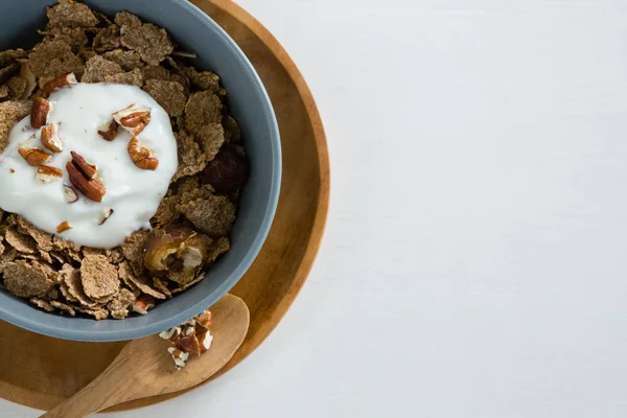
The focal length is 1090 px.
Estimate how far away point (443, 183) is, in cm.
46.1
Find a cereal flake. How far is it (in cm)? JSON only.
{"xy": [210, 214], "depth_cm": 40.2}
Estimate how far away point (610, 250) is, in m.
0.477
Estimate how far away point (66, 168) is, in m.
0.397
